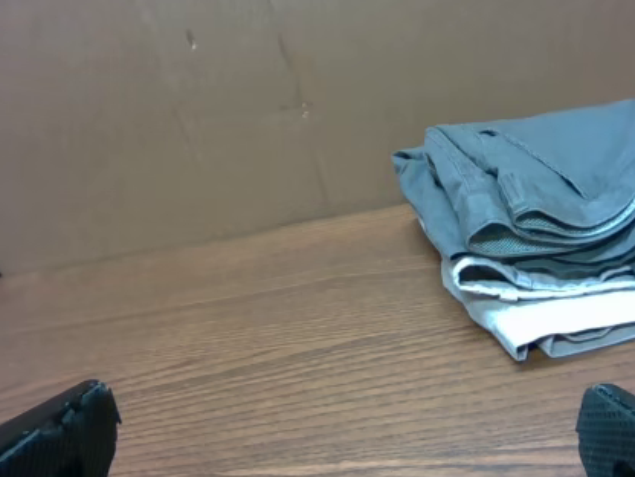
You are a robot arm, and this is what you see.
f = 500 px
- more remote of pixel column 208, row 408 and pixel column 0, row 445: Pixel column 208, row 408
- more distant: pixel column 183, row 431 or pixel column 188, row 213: Pixel column 188, row 213
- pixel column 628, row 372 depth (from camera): 31.0 centimetres
